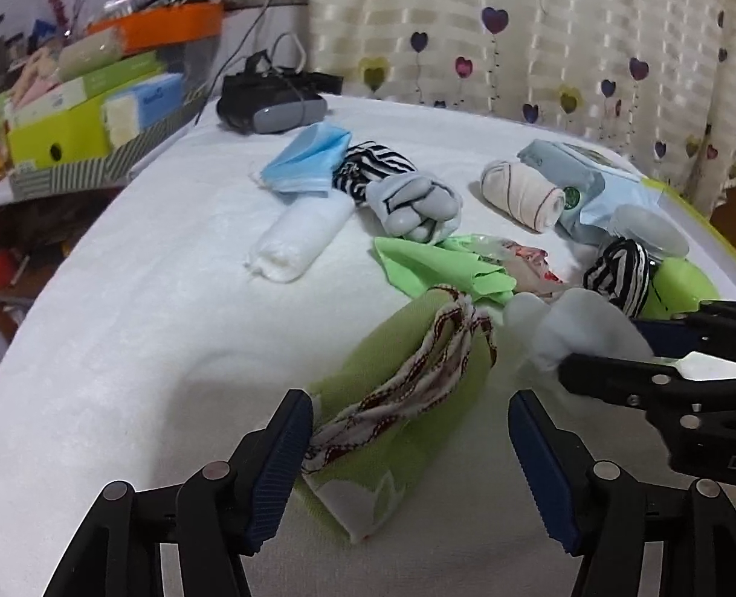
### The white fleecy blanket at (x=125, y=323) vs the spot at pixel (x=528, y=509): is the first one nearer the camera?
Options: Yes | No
No

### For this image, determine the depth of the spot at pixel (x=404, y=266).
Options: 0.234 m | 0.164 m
0.234 m

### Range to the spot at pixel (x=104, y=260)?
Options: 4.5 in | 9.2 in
9.2 in

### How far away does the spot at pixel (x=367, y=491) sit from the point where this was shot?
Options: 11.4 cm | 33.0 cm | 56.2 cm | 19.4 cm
11.4 cm

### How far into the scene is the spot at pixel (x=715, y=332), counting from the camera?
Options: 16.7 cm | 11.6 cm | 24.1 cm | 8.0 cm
11.6 cm

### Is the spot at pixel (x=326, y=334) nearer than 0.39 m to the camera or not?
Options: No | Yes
Yes

